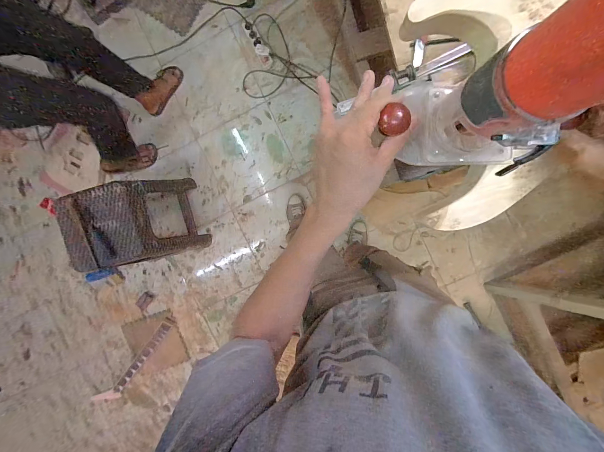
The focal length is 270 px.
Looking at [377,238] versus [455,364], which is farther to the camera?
[377,238]

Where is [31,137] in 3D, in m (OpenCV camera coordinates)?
(-1.313, -0.429, 1.289)

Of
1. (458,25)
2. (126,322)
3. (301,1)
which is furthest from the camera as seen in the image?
(126,322)

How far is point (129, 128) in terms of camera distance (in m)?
1.232

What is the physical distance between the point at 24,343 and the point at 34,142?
1.092 metres

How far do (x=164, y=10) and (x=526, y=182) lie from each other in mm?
1610

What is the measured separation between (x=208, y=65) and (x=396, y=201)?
1.100m

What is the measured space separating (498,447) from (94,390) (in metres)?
2.111

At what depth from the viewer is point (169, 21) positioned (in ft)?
4.076

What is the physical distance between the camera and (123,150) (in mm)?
1263

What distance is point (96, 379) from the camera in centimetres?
152.4

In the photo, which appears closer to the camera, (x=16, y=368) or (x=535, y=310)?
(x=535, y=310)

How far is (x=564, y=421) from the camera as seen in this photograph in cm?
20.5

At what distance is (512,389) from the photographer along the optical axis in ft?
0.785

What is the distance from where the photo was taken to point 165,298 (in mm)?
1421

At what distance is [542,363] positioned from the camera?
47.23 inches

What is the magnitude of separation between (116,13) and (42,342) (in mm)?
1774

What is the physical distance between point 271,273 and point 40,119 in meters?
1.594

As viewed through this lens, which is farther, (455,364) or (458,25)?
(458,25)

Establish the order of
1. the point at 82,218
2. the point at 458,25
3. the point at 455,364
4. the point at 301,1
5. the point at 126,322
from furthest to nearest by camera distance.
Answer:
the point at 126,322
the point at 301,1
the point at 82,218
the point at 458,25
the point at 455,364

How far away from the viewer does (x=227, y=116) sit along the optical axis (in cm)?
128.6

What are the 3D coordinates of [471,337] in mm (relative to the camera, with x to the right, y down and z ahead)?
(214, 141, 336)

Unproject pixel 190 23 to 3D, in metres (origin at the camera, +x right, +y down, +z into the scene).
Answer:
(-0.519, -0.943, 1.237)
